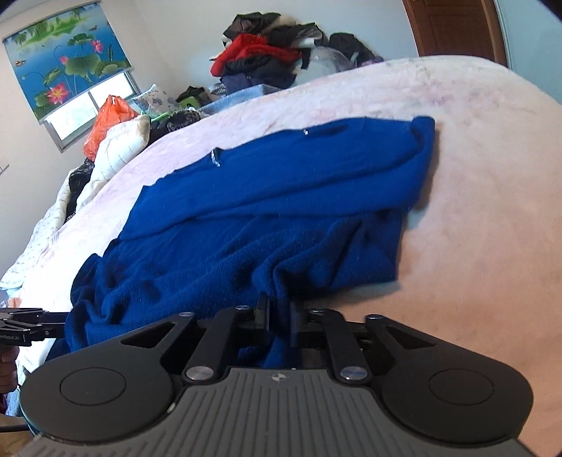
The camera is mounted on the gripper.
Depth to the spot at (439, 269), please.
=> 0.143 meters.
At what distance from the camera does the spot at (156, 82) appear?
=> 2.426 meters.
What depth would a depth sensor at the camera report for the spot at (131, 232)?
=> 0.360 meters.
